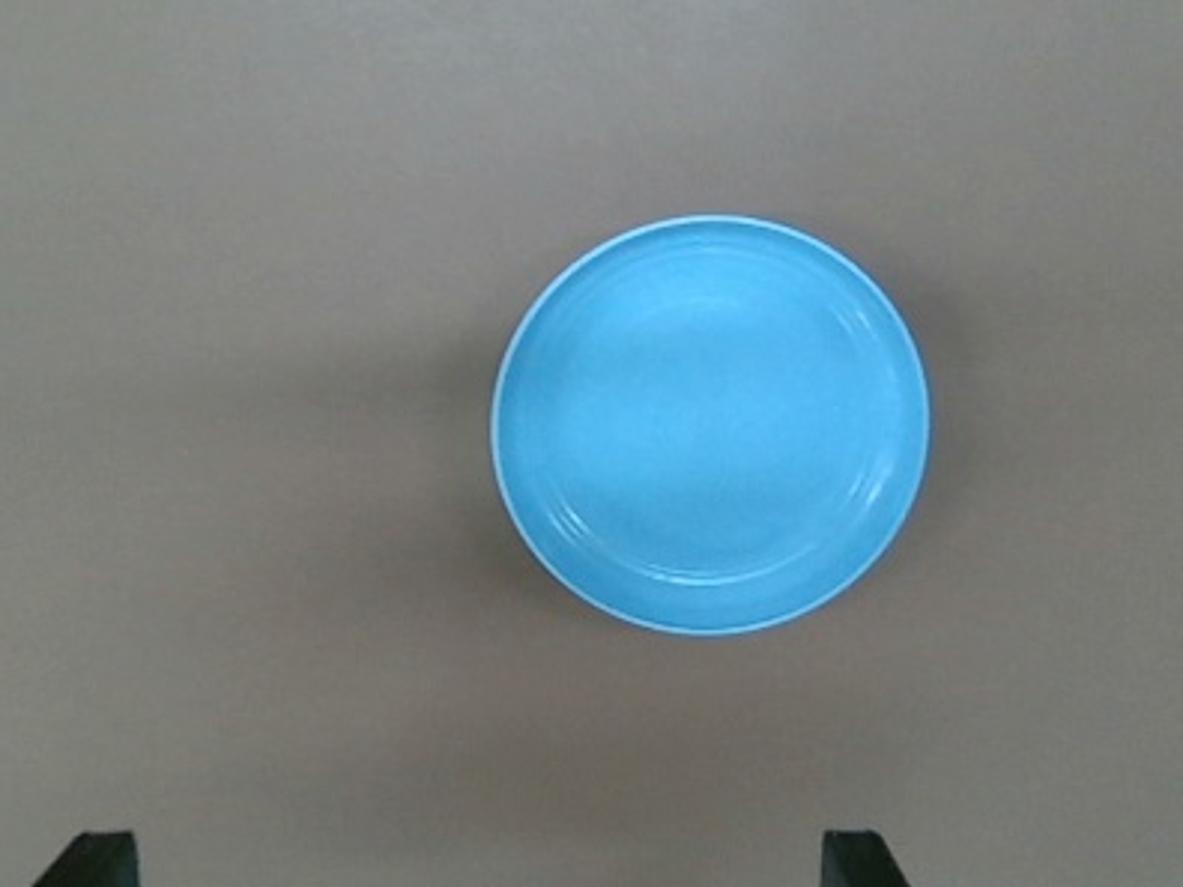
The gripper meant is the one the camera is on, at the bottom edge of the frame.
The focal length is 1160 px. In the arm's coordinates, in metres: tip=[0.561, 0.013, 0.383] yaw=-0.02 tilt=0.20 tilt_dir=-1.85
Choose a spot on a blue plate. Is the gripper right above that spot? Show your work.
Blue plate: pixel (709, 398)
Spot straight below the gripper: (575, 320)
Offset right in the picture ≈ 0.062 m
Offset up in the picture ≈ -0.039 m
Picture right, in the arm's axes = (cos(yaw), sin(yaw)) = (cos(-0.02), sin(-0.02)) = (1.000, -0.020)
Picture up, in the arm's axes = (-sin(yaw), cos(yaw)) = (0.020, 1.000)
Move = offset right × picture right + offset up × picture up = 0.062 × (1.000, -0.020) + (-0.039) × (0.020, 1.000) = (0.061, -0.040) m
Target = tip + move = (0.561, 0.013) + (0.061, -0.040) = (0.622, -0.027) m
Length of the move = √(0.061² + (-0.040)²) = 0.073 m
Lined up (within 0.02 m)? 0.073 ≥ 0.02, so no
